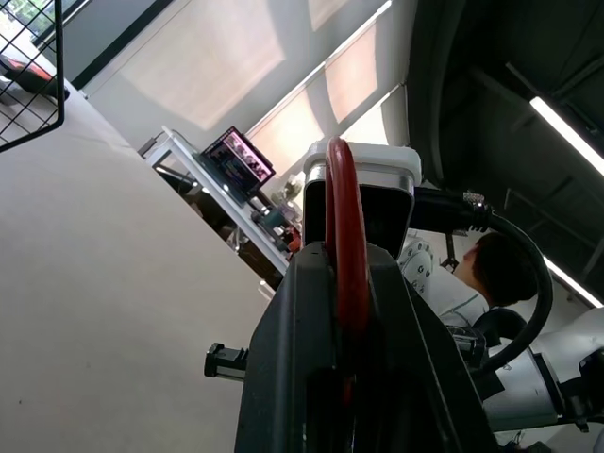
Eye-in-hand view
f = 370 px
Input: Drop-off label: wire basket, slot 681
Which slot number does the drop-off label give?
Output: Slot 681
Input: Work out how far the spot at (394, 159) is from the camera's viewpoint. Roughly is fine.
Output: 141 millimeters
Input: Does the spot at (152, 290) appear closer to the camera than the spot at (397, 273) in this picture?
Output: no
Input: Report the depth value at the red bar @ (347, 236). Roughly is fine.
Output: 68 millimeters
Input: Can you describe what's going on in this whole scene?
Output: The view is tilted and looks past a dark gripper across a pale tabletop in a workspace. White robot arm parts and a person's dark-haired head are on the right, and a desk with a screen stands in the background. Sunlight falls on the wall and window blinds, and strip lights hang from a dark ceiling.
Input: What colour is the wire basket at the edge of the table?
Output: Black
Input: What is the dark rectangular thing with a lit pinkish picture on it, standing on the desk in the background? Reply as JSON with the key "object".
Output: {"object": "computer monitor"}
